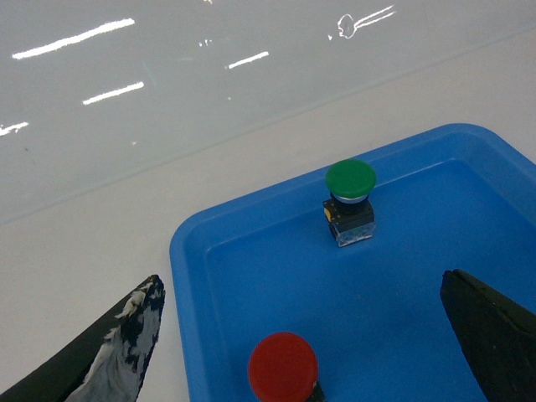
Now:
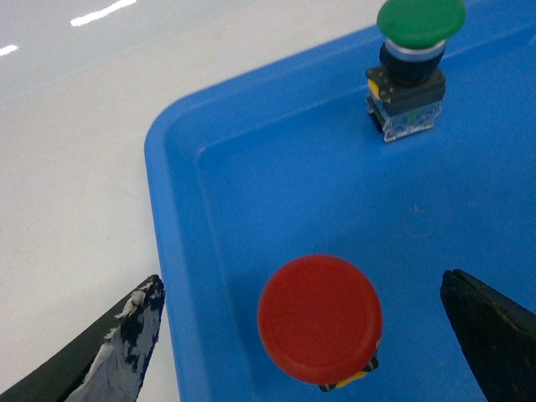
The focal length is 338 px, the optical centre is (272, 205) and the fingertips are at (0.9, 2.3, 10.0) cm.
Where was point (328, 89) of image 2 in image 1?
[301, 206]
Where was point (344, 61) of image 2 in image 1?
[311, 188]
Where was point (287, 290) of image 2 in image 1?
[265, 353]
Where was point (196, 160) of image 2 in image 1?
[205, 257]
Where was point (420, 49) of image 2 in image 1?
[352, 198]
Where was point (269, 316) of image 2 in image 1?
[254, 369]
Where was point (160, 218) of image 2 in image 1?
[181, 303]
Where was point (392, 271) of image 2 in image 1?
[342, 342]
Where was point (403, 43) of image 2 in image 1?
[341, 195]
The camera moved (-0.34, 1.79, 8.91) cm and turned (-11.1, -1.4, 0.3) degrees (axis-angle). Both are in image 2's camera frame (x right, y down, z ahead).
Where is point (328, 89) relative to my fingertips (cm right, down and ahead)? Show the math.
In image 1: (301, 206)
Lens distortion: small
Corrected for the turn = (301, 206) rotated by (11.1, 1.4, -0.3) degrees = (310, 139)
Parallax in y = 139 - 89 = 50 px
Pixels from centre = 139 - 205 = -66 px
Depth = (focal length * move down - pixels from centre * move ahead) / parallax = (338 * 1.79 - (-66) * 8.91) / 50 = (605.02 - (-588.06)) / 50 = 1193.08 / 50 = 23.9 cm
Right of the camera = (x - centre x) * depth / focal length = (328 - 272) * 23.9 / 338 = 4.0 cm
Down from the camera = (y - centre y) * depth / focal length = (89 - 205) * 23.9 / 338 = -8.2 cm
From the fingertips = (right, down, depth) - fingertips = (4.0, -8.2, 23.9) - (0.9, 2.3, 10.0) = (3.1, -10.5, 13.9) cm
Between the fingers? no
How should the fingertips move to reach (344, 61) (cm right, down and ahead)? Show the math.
In image 1: (311, 188)
Lens distortion: small
Corrected for the turn = (311, 188) rotated by (11.1, 1.4, -0.3) degrees = (320, 120)
Parallax in y = 120 - 61 = 59 px
Pixels from centre = 120 - 205 = -85 px
Depth = (focal length * move down - pixels from centre * move ahead) / parallax = (338 * 1.79 - (-85) * 8.91) / 59 = (605.02 - (-757.35)) / 59 = 1362.37 / 59 = 23.1 cm
Right of the camera = (x - centre x) * depth / focal length = (344 - 272) * 23.1 / 338 = 4.9 cm
Down from the camera = (y - centre y) * depth / focal length = (61 - 205) * 23.1 / 338 = -9.8 cm
From the fingertips = (right, down, depth) - fingertips = (4.9, -9.8, 23.1) - (0.9, 2.3, 10.0) = (4.0, -12.1, 13.1) cm
Between the fingers? no
